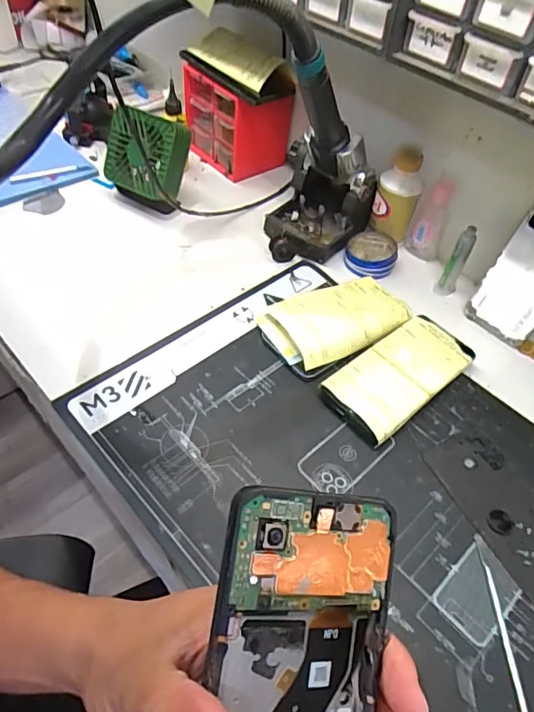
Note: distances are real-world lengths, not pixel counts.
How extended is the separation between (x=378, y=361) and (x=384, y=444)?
8.5 centimetres

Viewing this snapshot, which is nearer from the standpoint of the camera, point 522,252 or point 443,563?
point 443,563

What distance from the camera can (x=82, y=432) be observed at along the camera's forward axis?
1.435 ft

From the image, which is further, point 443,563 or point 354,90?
point 354,90

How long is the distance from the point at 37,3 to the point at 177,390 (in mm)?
733

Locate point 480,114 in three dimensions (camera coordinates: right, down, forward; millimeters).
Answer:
(220, -249, 512)

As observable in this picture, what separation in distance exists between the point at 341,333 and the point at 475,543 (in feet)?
0.73

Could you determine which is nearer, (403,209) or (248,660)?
(248,660)

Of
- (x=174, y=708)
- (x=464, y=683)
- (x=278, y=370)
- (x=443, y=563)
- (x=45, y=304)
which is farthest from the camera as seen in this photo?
(x=45, y=304)

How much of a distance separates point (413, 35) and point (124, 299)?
18.58 inches

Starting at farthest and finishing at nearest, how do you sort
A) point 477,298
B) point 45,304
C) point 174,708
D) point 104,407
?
point 45,304 → point 477,298 → point 104,407 → point 174,708

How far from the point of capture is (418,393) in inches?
18.52

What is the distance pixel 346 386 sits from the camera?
0.47 m

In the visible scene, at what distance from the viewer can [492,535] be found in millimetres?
407

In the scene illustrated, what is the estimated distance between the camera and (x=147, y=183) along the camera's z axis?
2.045 feet

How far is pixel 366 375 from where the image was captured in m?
0.48

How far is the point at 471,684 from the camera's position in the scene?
1.115ft

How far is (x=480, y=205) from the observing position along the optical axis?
570 mm

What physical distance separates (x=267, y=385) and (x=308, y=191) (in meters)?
0.28

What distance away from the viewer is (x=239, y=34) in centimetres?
63.9

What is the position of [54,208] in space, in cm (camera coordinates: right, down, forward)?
(-26.6, -18.6, 62.3)

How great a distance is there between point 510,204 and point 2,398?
1.23 m

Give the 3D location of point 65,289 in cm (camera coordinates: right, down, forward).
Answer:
(-28.3, -9.3, 69.8)
